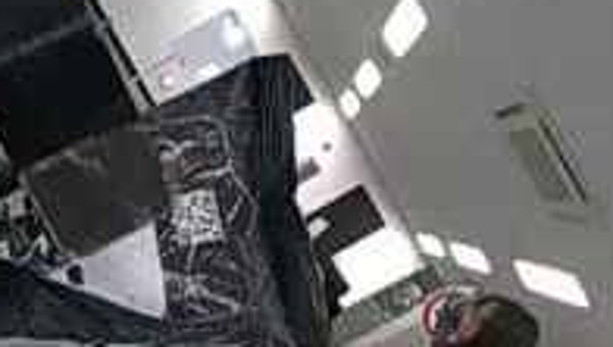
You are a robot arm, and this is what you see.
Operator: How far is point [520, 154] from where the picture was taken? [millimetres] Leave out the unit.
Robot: 4680
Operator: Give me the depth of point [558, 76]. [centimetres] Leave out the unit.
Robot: 387.2
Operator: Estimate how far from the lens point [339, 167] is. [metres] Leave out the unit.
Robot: 7.294
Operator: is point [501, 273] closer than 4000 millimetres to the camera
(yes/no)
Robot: No
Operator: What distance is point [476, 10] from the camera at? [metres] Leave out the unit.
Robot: 4.338
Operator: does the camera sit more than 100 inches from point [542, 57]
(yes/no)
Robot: Yes
